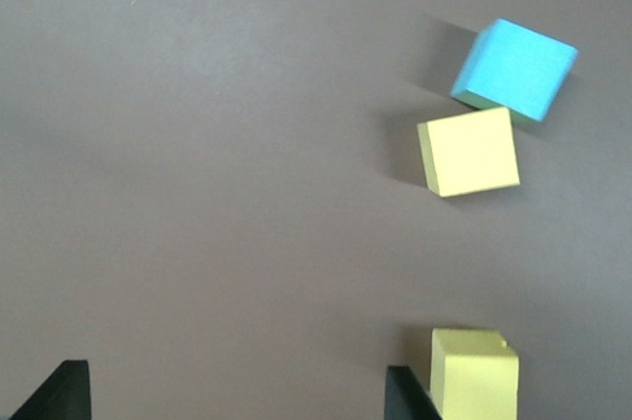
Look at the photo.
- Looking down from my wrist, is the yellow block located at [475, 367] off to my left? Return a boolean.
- False
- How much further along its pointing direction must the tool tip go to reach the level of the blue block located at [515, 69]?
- 0.229 m
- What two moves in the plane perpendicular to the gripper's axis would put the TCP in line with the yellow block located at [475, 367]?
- Right 0.179 m and down 0.096 m
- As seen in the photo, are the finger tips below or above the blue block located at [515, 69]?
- Below
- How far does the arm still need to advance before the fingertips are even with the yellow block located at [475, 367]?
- 0.240 m
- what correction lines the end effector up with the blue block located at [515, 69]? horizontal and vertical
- Right 0.196 m and up 0.143 m
